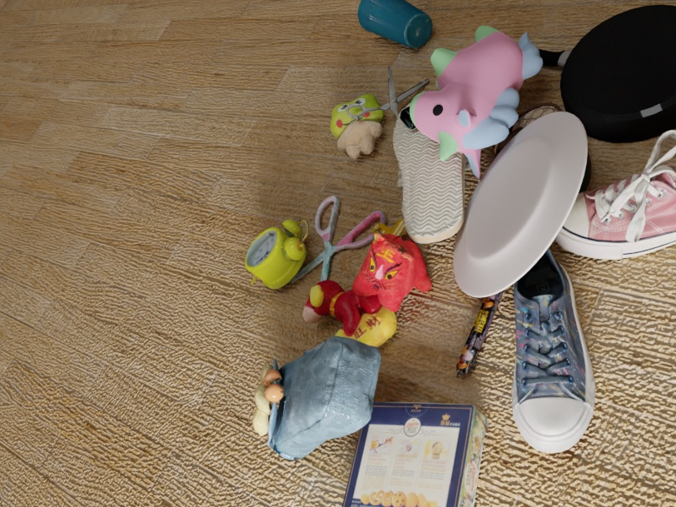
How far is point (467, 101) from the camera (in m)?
0.95
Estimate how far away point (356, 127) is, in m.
1.17
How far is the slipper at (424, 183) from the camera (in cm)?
105.4
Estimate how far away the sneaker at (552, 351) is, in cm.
80.7
